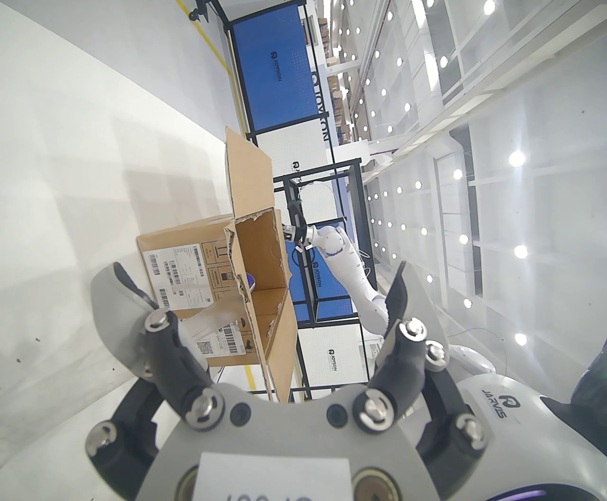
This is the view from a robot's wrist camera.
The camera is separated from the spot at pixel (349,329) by 336 cm.
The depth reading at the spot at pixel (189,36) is 194 cm.
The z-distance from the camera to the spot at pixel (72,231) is 25 cm.
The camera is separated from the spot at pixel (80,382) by 23 cm.
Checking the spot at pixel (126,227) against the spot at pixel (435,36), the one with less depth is the spot at pixel (126,227).
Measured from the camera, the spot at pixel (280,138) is 313 cm away.
